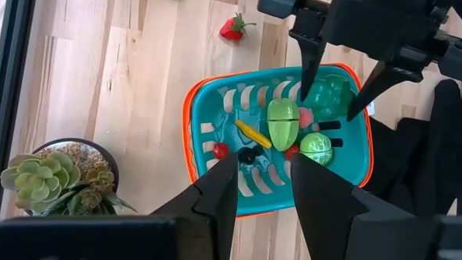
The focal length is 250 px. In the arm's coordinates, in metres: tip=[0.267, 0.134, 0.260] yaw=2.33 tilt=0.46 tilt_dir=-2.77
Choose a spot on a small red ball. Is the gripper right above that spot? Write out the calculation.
Small red ball: pixel (221, 149)
Spot straight below the gripper: (219, 149)
Offset right in the image ≈ 0.001 m
Offset up in the image ≈ 0.000 m
Image right, in the arm's axes = (cos(yaw), sin(yaw)) = (cos(2.33), sin(2.33)) = (-0.688, 0.725)
Image up, in the arm's axes = (-sin(yaw), cos(yaw)) = (-0.725, -0.688)
Move = offset right · image right + offset up · image up = 0.001 · (-0.688, 0.725) + 0.000 · (-0.725, -0.688) = (-0.001, 0.001) m
Target = tip + move = (0.267, 0.134) + (-0.001, 0.001) = (0.266, 0.135) m
Length of the move = √((-0.001)² + 0.001²) = 0.001 m
Lined up (within 0.02 m)? 0.001 < 0.02, so yes
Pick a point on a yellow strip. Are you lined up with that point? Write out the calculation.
Yellow strip: pixel (253, 132)
Spot straight below the gripper: (219, 149)
Offset right in the image ≈ 0.050 m
Offset up in the image ≈ 0.024 m
Image right, in the arm's axes = (cos(yaw), sin(yaw)) = (cos(2.33), sin(2.33)) = (-0.688, 0.725)
Image up, in the arm's axes = (-sin(yaw), cos(yaw)) = (-0.725, -0.688)
Move = offset right · image right + offset up · image up = 0.050 · (-0.688, 0.725) + 0.024 · (-0.725, -0.688) = (-0.052, 0.020) m
Target = tip + move = (0.267, 0.134) + (-0.052, 0.020) = (0.215, 0.154) m
Length of the move = √((-0.052)² + 0.020²) = 0.056 m
Lined up (within 0.02 m)? 0.056 ≥ 0.02, so no
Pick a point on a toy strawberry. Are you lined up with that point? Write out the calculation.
Toy strawberry: pixel (236, 27)
Spot straight below the gripper: (219, 149)
Offset right in the image ≈ 0.021 m
Offset up in the image ≈ 0.176 m
Image right, in the arm's axes = (cos(yaw), sin(yaw)) = (cos(2.33), sin(2.33)) = (-0.688, 0.725)
Image up, in the arm's axes = (-sin(yaw), cos(yaw)) = (-0.725, -0.688)
Move = offset right · image right + offset up · image up = 0.021 · (-0.688, 0.725) + 0.176 · (-0.725, -0.688) = (-0.142, -0.106) m
Target = tip + move = (0.267, 0.134) + (-0.142, -0.106) = (0.125, 0.028) m
Length of the move = √((-0.142)² + (-0.106)²) = 0.177 m
Lined up (within 0.02 m)? 0.177 ≥ 0.02, so no
